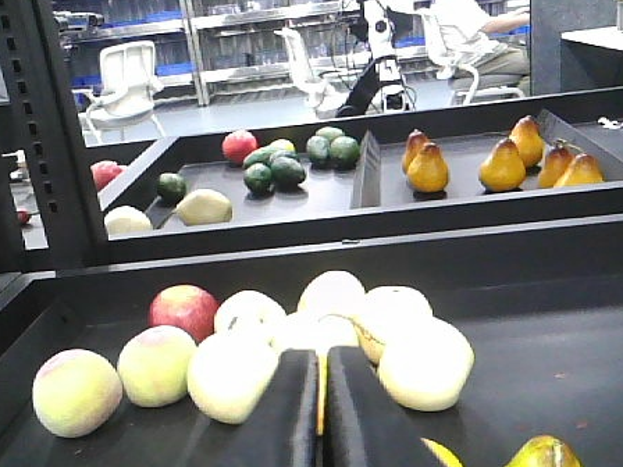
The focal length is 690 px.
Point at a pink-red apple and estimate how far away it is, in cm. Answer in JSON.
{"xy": [241, 142], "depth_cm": 154.6}
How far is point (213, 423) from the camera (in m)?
0.640
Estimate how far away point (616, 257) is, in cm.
82.2
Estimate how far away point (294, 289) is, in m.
0.848
